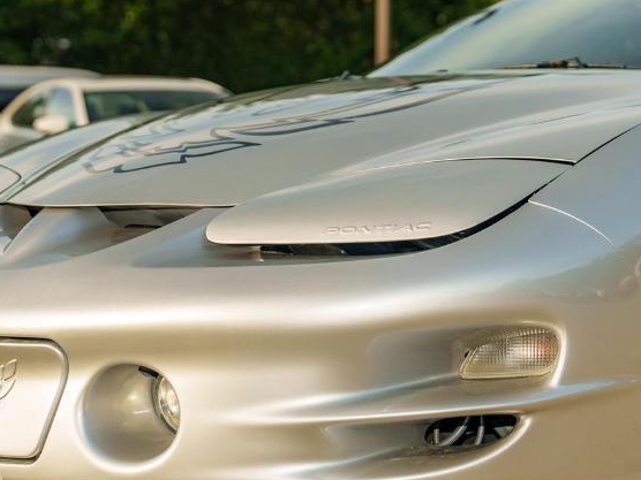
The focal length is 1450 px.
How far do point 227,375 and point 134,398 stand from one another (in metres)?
0.23

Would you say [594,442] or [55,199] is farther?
[55,199]

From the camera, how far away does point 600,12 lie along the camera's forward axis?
14.0ft

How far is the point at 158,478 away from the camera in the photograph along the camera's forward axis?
2588 mm

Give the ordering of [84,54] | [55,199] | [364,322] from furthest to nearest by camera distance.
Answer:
1. [84,54]
2. [55,199]
3. [364,322]

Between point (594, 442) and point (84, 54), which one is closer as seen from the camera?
point (594, 442)

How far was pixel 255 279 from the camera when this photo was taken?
257 cm

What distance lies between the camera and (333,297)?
249 centimetres

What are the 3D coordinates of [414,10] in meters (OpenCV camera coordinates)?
(2.39, -5.84, 36.93)

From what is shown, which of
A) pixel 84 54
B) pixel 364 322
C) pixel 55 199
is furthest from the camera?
pixel 84 54

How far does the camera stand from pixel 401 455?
2.56 m

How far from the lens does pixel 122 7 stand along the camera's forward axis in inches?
1440

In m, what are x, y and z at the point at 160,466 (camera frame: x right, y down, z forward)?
(-0.29, 0.41, 2.59)

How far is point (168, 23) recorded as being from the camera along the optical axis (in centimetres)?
3689

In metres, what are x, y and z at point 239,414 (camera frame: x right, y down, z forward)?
(-0.14, 0.31, 2.54)

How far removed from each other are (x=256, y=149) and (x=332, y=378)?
77cm

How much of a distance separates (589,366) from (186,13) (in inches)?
1395

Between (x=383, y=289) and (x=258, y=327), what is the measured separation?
229 mm

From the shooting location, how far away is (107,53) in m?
36.7

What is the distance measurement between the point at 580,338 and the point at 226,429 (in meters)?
0.64

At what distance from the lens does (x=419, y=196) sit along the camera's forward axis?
8.74ft

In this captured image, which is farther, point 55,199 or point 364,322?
point 55,199

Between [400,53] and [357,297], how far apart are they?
2.37 metres
